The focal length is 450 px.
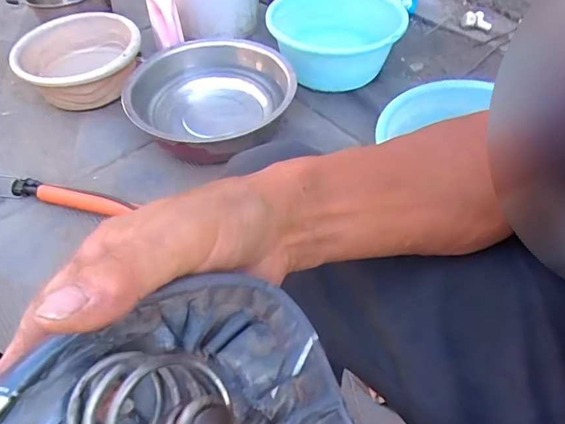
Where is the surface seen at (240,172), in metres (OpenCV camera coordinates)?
(-0.100, -0.093, 1.070)

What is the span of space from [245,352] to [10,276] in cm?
85.1

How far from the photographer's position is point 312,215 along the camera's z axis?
0.235 m

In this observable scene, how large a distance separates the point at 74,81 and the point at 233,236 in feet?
3.101

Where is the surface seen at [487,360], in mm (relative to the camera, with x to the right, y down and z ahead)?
(140, 101, 313)

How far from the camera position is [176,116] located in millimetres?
1026

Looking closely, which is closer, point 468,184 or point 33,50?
point 468,184

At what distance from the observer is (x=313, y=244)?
24.0 centimetres

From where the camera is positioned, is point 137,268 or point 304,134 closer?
point 137,268

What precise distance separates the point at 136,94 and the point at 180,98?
0.124 m

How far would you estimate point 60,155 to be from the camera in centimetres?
99.3

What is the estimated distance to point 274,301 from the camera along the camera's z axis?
0.181 m

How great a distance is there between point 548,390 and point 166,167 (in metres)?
0.856

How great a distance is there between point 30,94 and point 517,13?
134.9cm

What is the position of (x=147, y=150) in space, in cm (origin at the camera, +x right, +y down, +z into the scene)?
(-30.9, -14.0, 102.9)

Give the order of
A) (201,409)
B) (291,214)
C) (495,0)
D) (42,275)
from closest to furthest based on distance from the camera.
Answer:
1. (201,409)
2. (291,214)
3. (42,275)
4. (495,0)

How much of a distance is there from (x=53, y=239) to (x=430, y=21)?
1220 mm

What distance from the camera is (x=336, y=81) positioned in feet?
3.739

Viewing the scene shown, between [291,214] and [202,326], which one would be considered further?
[291,214]

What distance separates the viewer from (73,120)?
104.0 centimetres

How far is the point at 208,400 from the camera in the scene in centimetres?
12.4

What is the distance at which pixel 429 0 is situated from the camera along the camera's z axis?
1436 millimetres

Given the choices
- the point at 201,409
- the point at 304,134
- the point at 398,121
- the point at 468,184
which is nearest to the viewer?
the point at 201,409
